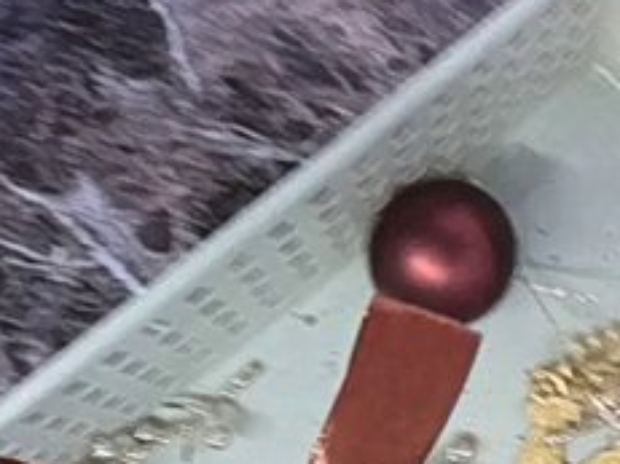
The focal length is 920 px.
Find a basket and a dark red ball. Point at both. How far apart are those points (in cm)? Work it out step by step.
Basket: pixel (613, 103), depth ≈ 32.1 cm
Dark red ball: pixel (441, 237), depth ≈ 27.2 cm
Gap across the image ≈ 8.7 cm
Depth gap = 32.1 − 27.2 = 4.9 cm
Distance = √(gap across the image² + depth gap²) = √(8.7² + 4.9²) = 10.0 cm
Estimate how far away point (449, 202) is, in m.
0.275
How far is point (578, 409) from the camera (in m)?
0.284
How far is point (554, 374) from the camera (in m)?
0.291
